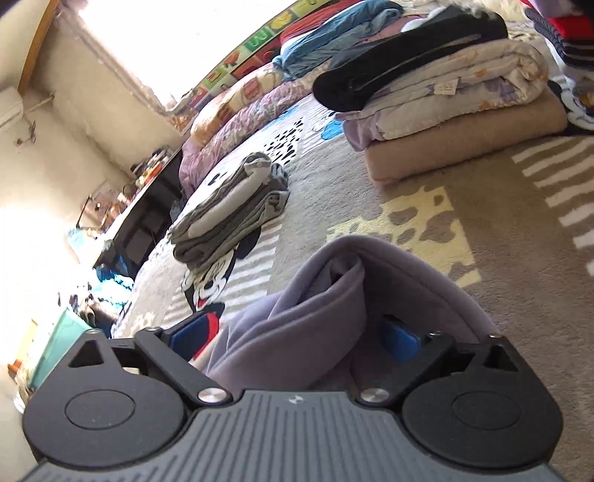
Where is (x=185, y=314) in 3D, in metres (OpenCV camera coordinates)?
(-0.187, 0.111, 0.444)

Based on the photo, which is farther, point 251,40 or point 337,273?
point 251,40

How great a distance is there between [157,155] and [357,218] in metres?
1.871

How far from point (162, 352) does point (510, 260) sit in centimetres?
21.1

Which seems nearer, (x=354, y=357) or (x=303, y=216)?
(x=354, y=357)

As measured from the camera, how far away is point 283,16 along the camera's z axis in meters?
1.067

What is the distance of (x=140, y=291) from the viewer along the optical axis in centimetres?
77.7

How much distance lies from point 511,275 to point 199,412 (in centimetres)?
19.6

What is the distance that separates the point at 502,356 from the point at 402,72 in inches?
10.20

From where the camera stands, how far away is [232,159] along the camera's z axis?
105.0cm

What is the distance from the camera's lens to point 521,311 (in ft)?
0.420

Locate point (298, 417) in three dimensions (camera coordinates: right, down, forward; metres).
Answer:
(0.001, 0.035, 0.050)

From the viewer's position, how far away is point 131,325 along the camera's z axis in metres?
0.635

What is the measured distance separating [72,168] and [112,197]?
442 mm

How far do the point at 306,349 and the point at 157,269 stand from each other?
75.0cm

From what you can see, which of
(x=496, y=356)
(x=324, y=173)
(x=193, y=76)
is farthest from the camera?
(x=193, y=76)

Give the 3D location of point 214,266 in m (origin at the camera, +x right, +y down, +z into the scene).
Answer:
(-0.141, 0.029, 0.480)

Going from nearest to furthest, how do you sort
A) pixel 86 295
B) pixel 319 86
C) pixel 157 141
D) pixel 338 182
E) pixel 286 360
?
pixel 286 360
pixel 319 86
pixel 338 182
pixel 86 295
pixel 157 141

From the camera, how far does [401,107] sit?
0.234 metres

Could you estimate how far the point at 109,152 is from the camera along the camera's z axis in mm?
1838

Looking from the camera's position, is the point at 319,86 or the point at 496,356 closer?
the point at 496,356

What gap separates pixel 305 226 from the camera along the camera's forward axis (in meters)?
0.357

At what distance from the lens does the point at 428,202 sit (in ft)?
0.792
